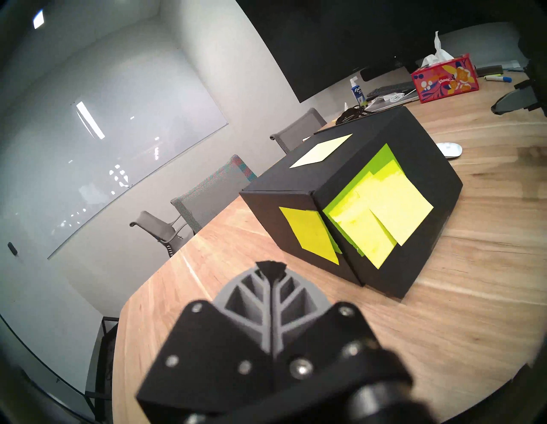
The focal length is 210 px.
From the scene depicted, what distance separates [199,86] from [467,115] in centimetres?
292.4

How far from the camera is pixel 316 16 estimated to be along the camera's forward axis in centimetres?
101.7

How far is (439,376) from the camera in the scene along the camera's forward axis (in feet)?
0.44

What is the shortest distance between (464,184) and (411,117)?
0.14 metres

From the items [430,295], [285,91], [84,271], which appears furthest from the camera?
[84,271]

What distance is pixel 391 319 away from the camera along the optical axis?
0.684ft

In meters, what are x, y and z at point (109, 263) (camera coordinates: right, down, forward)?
(-1.888, 0.613, 2.165)

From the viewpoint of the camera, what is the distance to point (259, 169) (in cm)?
302.5

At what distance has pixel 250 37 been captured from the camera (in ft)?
5.31

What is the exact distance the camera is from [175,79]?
2.40m

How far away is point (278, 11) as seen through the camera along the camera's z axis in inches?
44.93

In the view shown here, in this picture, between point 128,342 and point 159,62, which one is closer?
point 128,342

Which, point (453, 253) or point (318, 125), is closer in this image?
point (453, 253)

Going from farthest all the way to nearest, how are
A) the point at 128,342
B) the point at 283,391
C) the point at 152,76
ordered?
the point at 152,76, the point at 128,342, the point at 283,391

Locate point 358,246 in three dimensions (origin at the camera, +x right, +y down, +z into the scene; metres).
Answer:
(0.086, 0.036, 0.202)

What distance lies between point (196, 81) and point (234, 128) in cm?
77.9

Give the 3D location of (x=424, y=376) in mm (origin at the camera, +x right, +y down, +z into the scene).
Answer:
(135, 147, 145)

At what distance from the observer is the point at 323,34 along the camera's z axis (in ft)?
3.53

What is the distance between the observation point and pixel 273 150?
99.71 inches

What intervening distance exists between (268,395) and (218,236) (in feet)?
2.35

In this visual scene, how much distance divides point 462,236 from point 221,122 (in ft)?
9.67

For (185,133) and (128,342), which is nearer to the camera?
(128,342)

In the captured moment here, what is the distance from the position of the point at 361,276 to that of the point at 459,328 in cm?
11.5
